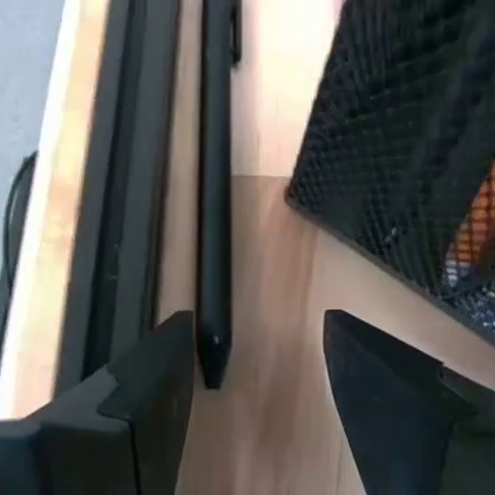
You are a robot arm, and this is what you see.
If this camera image were flipped horizontally twice, which side of the black rail near (x=136, y=179) would the thin black pen near (x=213, y=248) be on: right or left?
(A) left (B) right
B
The black rail near (x=136, y=179) is not as close as the thin black pen near (x=213, y=248) to which side edge of the photo, right or left?
(A) left (B) right
B
